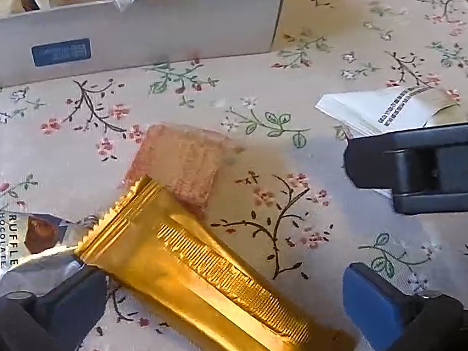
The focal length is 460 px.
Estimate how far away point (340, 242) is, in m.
0.196
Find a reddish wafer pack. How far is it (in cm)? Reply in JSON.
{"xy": [183, 162], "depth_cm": 18.9}
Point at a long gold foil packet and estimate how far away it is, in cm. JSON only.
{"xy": [220, 284], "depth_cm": 15.6}
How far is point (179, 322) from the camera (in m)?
0.149
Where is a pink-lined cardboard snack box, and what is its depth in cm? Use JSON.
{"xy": [68, 52], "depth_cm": 23.3}
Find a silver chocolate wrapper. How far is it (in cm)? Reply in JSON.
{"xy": [13, 248], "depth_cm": 15.7}
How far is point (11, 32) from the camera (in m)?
0.212
